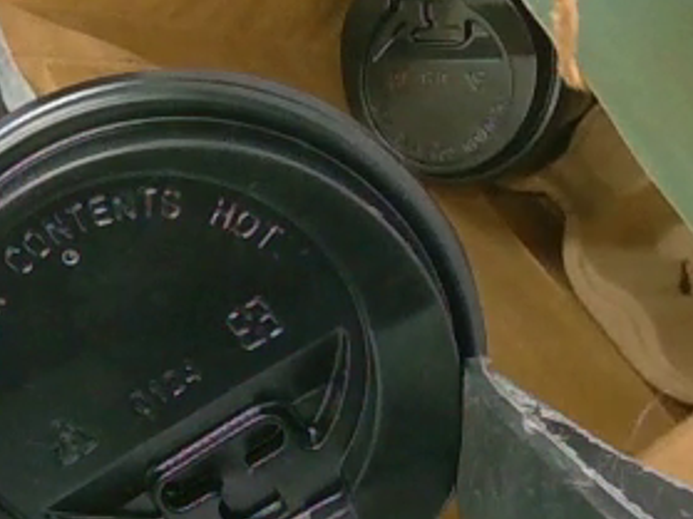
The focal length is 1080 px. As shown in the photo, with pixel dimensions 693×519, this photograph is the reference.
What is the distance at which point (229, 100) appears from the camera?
135mm

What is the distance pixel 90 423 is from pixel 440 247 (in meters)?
0.05

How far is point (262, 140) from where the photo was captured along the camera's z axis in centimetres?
13.5

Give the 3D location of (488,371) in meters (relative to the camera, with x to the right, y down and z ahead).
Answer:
(0.018, 0.015, 0.144)

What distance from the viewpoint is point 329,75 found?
0.45 m

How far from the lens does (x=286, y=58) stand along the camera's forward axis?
0.42 metres

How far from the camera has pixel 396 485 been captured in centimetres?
14.9

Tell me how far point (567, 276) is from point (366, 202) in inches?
13.00

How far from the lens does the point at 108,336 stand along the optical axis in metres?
0.14

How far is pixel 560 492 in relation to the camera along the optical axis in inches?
4.21

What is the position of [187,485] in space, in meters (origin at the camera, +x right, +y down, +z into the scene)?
(-0.022, 0.031, 0.147)

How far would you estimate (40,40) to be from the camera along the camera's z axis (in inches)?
12.26

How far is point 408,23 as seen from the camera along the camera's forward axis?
0.41 m

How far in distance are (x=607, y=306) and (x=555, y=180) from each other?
0.181 ft

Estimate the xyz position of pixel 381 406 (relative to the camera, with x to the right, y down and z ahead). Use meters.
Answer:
(0.004, 0.020, 0.146)
